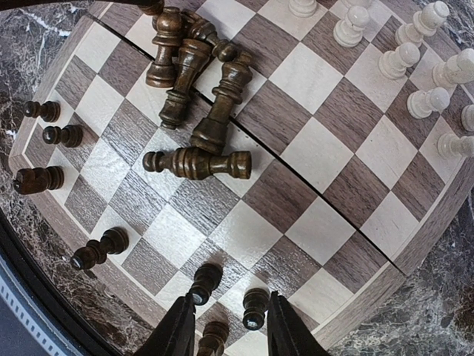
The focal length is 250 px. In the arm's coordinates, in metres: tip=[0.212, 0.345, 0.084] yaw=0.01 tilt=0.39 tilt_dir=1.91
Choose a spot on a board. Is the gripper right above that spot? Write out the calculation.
Board: pixel (338, 211)
Where the gripper would land: (242, 263)
Error right in the picture: about 0.052 m
Error up in the picture: about 0.031 m
Picture right, in the arm's axes = (cos(yaw), sin(yaw)) = (cos(0.01), sin(0.01)) = (1.000, 0.010)
Picture up, in the arm's axes = (-sin(yaw), cos(yaw)) = (-0.010, 1.000)
Move = error right * picture right + error up * picture up = 0.052 * (1.000, 0.010) + 0.031 * (-0.010, 1.000) = (0.052, 0.032) m
Goal = tip + move = (0.212, 0.345) + (0.052, 0.032) = (0.264, 0.377) m
Length of the move = sqrt(0.052^2 + 0.032^2) = 0.061 m
Lined up (within 0.02 m)? 0.061 >= 0.02, so no
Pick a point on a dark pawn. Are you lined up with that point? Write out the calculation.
Dark pawn: pixel (114, 241)
Where the gripper would land: (242, 263)
Error right in the picture: about -0.076 m
Error up in the picture: about 0.012 m
Picture right, in the arm's axes = (cos(yaw), sin(yaw)) = (cos(0.01), sin(0.01)) = (1.000, 0.010)
Picture up, in the arm's axes = (-sin(yaw), cos(yaw)) = (-0.010, 1.000)
Move = error right * picture right + error up * picture up = -0.076 * (1.000, 0.010) + 0.012 * (-0.010, 1.000) = (-0.076, 0.011) m
Goal = tip + move = (0.212, 0.345) + (-0.076, 0.011) = (0.136, 0.356) m
Length of the move = sqrt((-0.076)^2 + 0.011^2) = 0.077 m
Lined up (within 0.02 m)? 0.077 >= 0.02, so no
